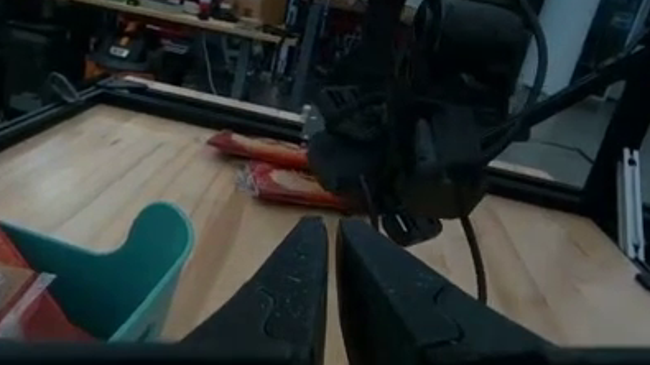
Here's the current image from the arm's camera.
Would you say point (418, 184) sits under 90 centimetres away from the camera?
Yes
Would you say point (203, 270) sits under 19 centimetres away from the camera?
No
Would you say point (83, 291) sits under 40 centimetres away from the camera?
Yes
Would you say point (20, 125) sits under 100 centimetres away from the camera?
Yes
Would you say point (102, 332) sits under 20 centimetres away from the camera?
No
